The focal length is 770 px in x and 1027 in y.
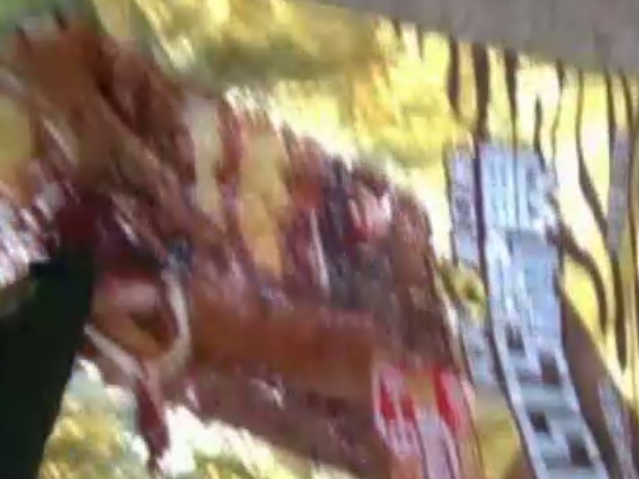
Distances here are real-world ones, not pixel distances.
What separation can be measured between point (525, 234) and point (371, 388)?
4.3 centimetres

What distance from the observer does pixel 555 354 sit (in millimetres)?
152

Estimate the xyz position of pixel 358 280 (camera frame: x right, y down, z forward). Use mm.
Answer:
(7, 6, 142)

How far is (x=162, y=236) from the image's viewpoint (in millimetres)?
132

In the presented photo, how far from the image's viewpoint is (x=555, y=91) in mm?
164

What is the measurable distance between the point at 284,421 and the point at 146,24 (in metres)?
0.06

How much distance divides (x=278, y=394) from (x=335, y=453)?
0.042ft

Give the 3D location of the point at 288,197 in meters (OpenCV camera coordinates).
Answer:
(-0.006, -0.006, 0.141)

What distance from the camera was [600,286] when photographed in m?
0.16

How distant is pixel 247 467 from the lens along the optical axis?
0.13m

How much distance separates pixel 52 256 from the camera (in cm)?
11.6

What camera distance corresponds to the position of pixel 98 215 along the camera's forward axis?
0.422ft

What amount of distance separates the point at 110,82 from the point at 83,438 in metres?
0.04

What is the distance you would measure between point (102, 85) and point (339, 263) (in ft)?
0.16

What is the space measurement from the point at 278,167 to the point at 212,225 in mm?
15

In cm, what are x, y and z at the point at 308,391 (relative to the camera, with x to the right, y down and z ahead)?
(-0.2, 2.0, 13.4)

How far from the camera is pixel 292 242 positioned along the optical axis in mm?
139

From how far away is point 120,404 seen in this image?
0.12m
